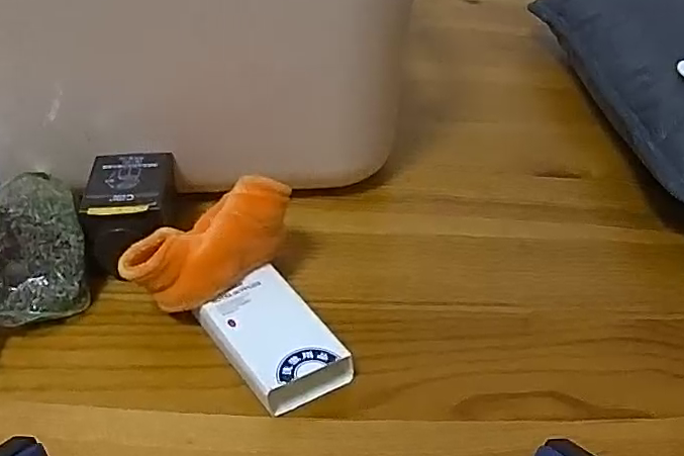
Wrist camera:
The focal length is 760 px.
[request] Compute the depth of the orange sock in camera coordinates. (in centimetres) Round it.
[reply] 25
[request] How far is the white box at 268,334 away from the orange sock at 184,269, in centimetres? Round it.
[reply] 4
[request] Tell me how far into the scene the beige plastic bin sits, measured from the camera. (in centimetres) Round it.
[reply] 26
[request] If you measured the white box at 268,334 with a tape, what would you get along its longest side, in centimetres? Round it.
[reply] 5
